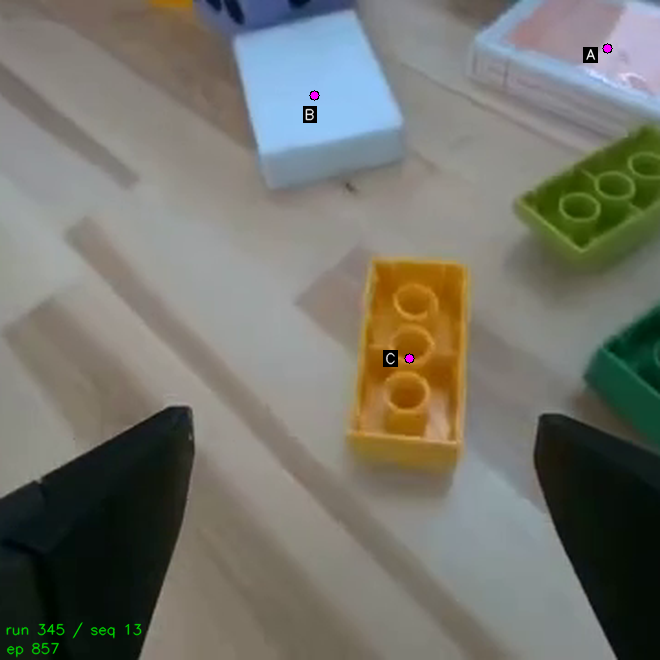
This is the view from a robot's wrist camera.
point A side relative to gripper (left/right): Right.
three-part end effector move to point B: Left by 0 inches, then up by 2 inches, then forward by 7 inches.
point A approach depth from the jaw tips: 7 inches.
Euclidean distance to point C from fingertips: 3 inches.
